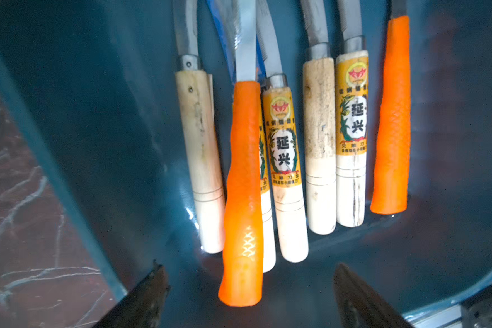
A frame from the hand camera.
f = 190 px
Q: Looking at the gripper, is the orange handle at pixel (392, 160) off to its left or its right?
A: I'd say right.
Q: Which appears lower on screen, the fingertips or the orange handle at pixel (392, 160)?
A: In the 2D image, the fingertips appear lower than the orange handle at pixel (392, 160).
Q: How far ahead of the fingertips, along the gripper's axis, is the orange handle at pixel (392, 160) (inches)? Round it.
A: 3 inches from the fingertips.
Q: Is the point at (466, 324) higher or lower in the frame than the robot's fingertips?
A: In the frame, the point at (466, 324) appears lower than the robot's fingertips.
